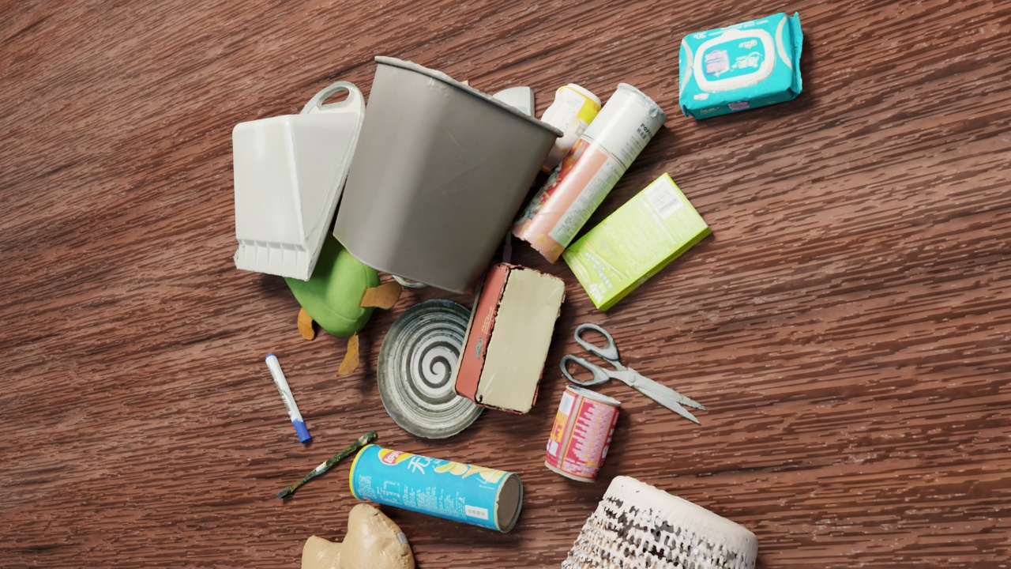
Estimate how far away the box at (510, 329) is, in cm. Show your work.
Opposite edges: (527, 267), (487, 408)
Actual span parallel to the image plane: about 17.2 cm
Span in the image = sqrt((527 - 487)^2 + (408 - 267)^2) = 147 px
Focal length: about 720 px
Distance = focal length * actual span / span in the image = 720 * 17.2 / 147 = 84.2 cm
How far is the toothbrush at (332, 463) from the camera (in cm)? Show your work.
Opposite edges: (277, 498), (376, 432)
Actual span parallel to the image plane: about 16.5 cm
Span in the image = sqrt((376 - 277)^2 + (498 - 432)^2) = 119 px
Distance = focal length * actual span / span in the image = 720 * 16.5 / 119 = 99.8 cm
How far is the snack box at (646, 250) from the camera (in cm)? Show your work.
Opposite edges: (580, 283), (689, 201)
Actual span parallel to the image plane: about 16.0 cm
Span in the image = sqrt((689 - 580)^2 + (283 - 201)^2) = 136 px
Distance = focal length * actual span / span in the image = 720 * 16.0 / 136 = 84.7 cm
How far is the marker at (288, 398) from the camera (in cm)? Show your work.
Opposite edges: (268, 354), (307, 443)
Actual span parallel to the image plane: about 14.0 cm
Span in the image = sqrt((307 - 268)^2 + (443 - 354)^2) = 97 px
Distance = focal length * actual span / span in the image = 720 * 14.0 / 97 = 103.9 cm
